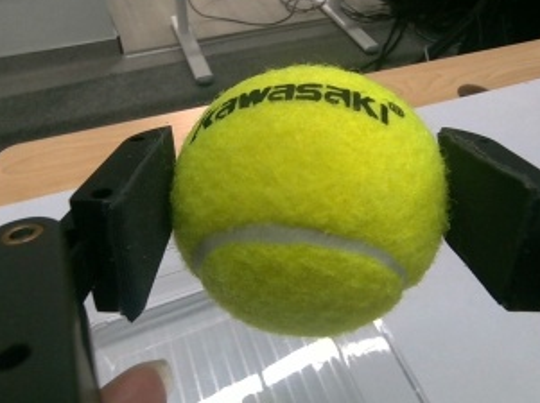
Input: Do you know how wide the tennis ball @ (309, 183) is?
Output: Around 6.7 cm.
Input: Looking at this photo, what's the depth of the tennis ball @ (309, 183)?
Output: Around 7.9 cm.
